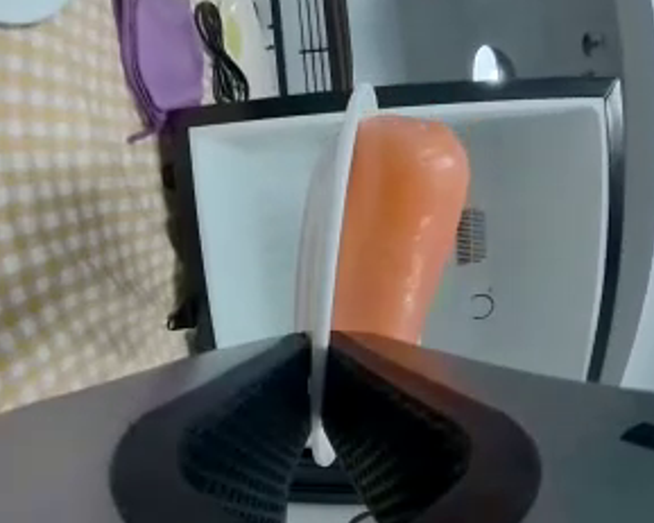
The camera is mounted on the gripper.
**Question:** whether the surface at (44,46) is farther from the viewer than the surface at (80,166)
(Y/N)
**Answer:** N.

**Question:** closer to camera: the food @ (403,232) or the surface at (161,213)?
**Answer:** The food @ (403,232).

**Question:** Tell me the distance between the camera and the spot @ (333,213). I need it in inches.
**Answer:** Approx. 3.8 inches.

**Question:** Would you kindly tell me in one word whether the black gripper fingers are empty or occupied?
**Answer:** Occupied

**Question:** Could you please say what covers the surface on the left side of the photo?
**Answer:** A yellow and white checkered cloth

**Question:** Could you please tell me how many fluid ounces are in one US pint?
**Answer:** 16 US fluid ounces

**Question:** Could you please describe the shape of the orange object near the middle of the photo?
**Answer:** It is long and roughly cylindrical, with a rounded end.

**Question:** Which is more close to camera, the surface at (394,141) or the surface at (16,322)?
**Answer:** The surface at (394,141).

